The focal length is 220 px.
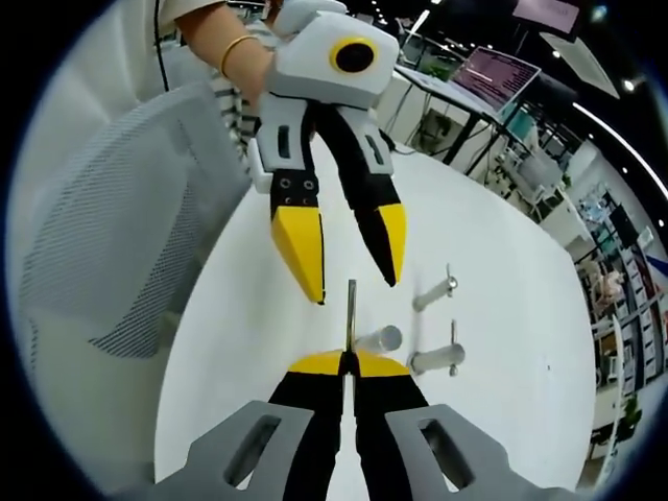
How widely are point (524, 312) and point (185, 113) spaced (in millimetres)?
584

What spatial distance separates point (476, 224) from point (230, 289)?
0.430 metres

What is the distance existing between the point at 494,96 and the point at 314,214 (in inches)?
26.83

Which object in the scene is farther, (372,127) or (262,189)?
(372,127)

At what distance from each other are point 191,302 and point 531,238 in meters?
0.763

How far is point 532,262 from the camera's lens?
40.4 centimetres

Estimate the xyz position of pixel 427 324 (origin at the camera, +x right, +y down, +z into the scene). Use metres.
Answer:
(0.097, 0.080, 0.236)

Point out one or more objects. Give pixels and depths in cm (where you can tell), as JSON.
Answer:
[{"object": "thin cotter pin", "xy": [352, 311]}, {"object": "bare pin", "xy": [378, 338], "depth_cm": 14.8}]

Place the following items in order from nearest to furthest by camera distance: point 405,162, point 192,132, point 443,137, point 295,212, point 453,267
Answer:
point 295,212
point 192,132
point 453,267
point 405,162
point 443,137

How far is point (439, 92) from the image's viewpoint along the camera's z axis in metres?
0.372

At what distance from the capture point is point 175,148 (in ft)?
0.499

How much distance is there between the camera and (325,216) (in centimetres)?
27.5

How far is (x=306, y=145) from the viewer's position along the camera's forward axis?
116mm

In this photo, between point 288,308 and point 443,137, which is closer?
point 288,308

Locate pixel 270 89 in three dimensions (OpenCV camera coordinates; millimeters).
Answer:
(-46, -104, 104)

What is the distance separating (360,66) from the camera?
0.308ft

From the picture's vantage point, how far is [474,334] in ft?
0.806

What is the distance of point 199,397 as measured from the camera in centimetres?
13.1
